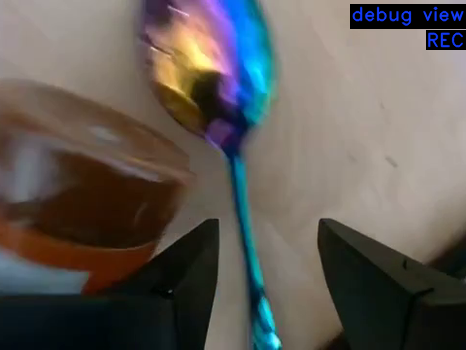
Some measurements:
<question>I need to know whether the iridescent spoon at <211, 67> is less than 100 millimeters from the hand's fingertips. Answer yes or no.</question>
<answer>yes</answer>
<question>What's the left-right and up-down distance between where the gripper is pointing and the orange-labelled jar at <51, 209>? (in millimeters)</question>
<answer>left: 49 millimeters, up: 27 millimeters</answer>
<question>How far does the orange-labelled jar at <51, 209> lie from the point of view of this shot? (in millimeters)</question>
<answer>64 millimeters</answer>
